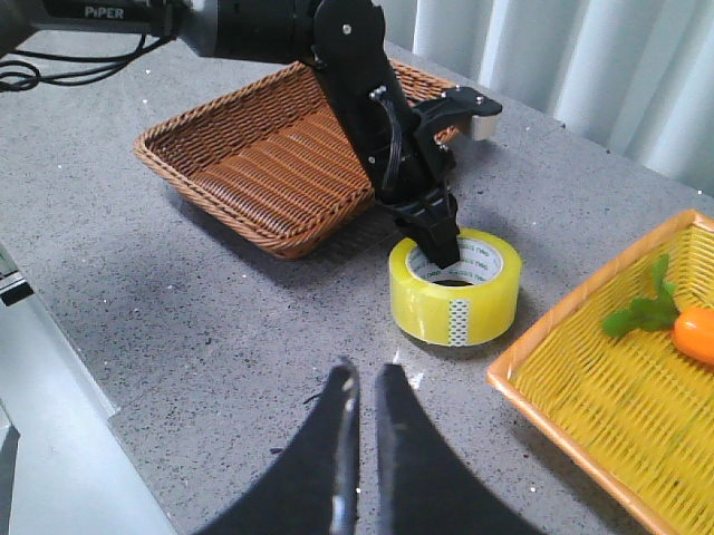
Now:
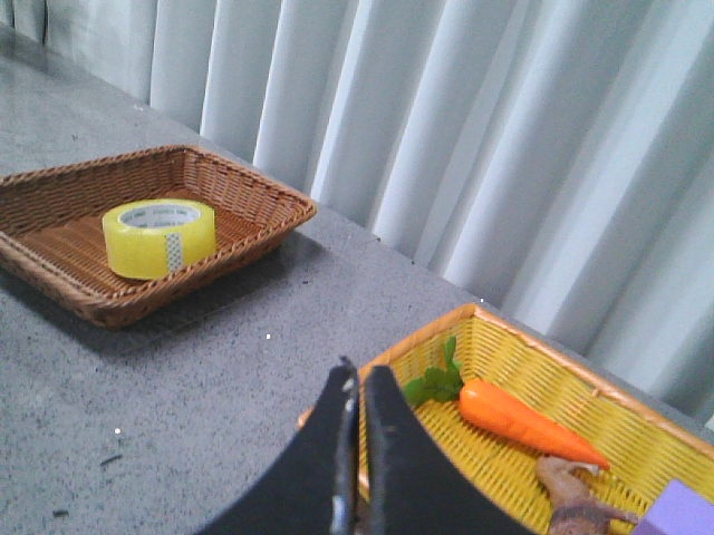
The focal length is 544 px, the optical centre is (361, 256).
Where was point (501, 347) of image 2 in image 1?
out of view
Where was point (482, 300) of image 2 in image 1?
[700, 192]
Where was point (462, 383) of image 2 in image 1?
[677, 312]
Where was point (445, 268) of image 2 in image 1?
[650, 154]
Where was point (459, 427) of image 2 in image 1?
[672, 360]
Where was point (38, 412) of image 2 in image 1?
[246, 352]
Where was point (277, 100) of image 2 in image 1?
out of view
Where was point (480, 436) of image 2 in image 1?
[699, 371]
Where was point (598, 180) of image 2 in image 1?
out of view
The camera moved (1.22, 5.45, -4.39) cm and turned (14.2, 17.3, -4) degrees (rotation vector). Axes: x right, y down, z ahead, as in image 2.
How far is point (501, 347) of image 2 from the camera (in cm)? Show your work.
In image 1: out of view, so can't triangulate
Depth ~ 57.9 cm
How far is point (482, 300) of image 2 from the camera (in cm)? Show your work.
In image 1: (700, 192)
Lens distortion: small
With the camera's turn undone = (700, 192) rotated by (-14.2, -17.3, 4) degrees = (503, 344)
Parallax in y = 344 - 300 = 44 px
Pixels from centre = 344 - 256 = 88 px
Depth = (focal length * move down - pixels from centre * move ahead) / parallax = (544 * 5.45 - 88 * (-4.39)) / 44 = (2964.8 - (-386.32)) / 44 = 3351.12 / 44 = 76.2 cm
